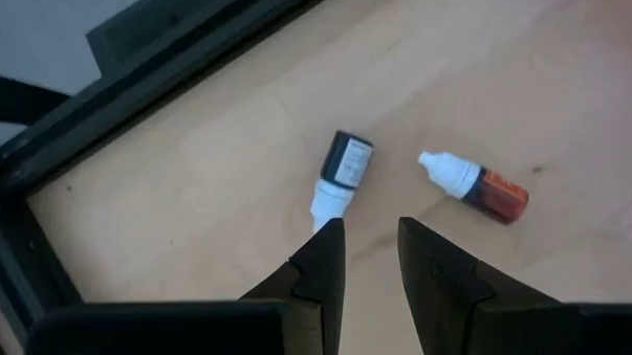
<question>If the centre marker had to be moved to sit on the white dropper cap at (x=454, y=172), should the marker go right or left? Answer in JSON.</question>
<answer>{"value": "right"}</answer>
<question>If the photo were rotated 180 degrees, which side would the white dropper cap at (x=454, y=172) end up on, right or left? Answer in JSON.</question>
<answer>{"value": "left"}</answer>
